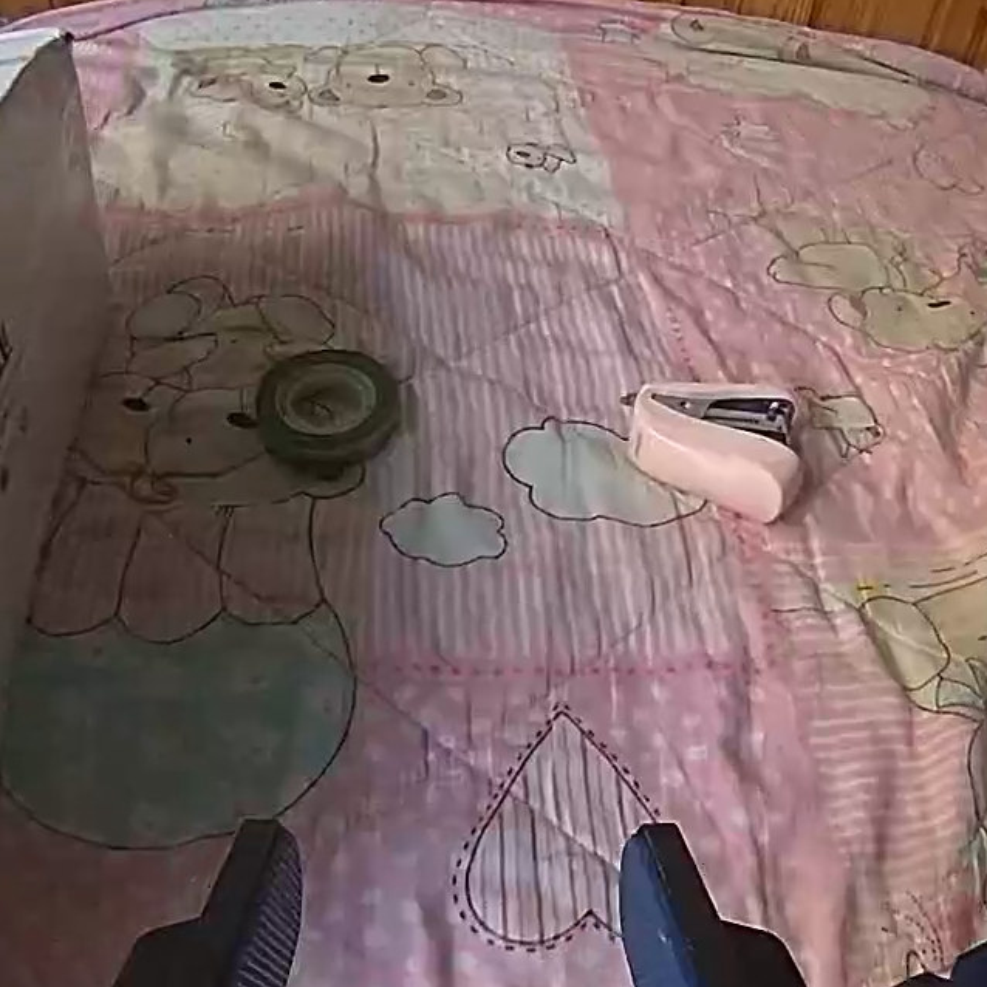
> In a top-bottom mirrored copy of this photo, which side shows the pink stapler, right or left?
Right
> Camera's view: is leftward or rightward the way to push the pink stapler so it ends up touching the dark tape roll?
Leftward
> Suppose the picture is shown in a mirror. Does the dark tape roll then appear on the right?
Yes
